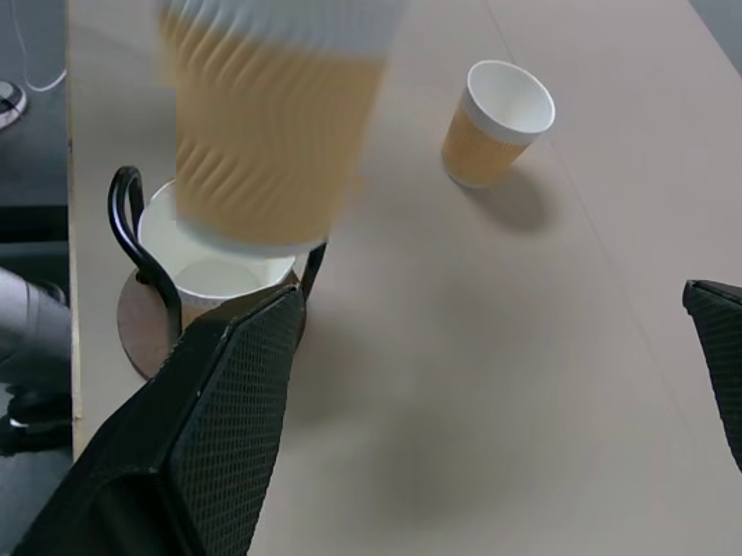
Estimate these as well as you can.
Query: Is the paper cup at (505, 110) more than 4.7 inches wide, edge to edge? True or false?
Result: false
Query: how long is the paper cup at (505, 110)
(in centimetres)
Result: 9.8
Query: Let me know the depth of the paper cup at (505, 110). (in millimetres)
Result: 436
